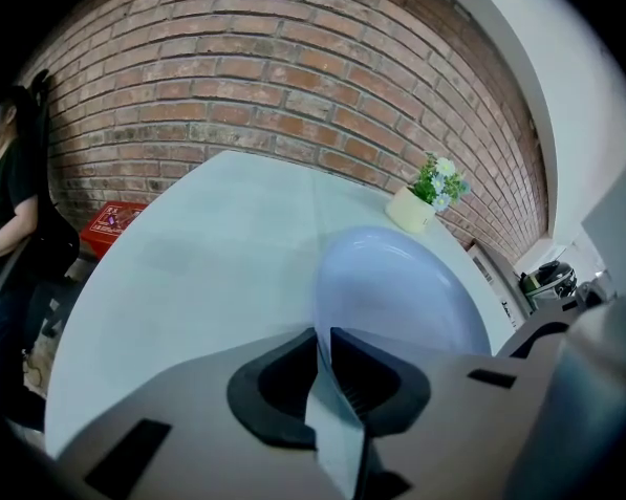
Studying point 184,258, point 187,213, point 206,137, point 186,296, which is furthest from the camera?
point 206,137

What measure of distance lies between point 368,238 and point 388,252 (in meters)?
0.038

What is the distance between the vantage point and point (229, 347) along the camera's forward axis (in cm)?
9.5

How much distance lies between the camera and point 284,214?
0.727 feet

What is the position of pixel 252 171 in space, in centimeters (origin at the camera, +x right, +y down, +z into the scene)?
(-12.6, -16.3, 29.8)

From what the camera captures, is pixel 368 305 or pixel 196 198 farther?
pixel 196 198

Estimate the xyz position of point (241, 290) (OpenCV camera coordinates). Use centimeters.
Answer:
(-6.1, 3.4, 12.6)

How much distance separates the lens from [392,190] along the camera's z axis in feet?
1.606

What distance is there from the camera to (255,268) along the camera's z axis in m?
0.145

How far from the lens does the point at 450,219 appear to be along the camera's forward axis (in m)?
0.598

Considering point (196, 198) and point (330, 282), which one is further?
point (196, 198)

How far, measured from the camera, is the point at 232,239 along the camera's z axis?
0.529 feet

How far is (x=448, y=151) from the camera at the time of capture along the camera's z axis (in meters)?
0.382

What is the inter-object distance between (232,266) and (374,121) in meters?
0.475

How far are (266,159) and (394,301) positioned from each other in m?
0.417

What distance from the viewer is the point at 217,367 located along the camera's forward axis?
99mm

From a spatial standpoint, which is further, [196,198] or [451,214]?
[451,214]

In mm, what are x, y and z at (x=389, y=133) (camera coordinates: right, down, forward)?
(211, -330, 359)

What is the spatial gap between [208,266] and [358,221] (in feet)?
0.781

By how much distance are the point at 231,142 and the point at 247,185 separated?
8.81 inches

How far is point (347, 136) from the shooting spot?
0.368 metres

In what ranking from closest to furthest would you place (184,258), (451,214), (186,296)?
(186,296) < (184,258) < (451,214)

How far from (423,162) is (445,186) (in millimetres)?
285
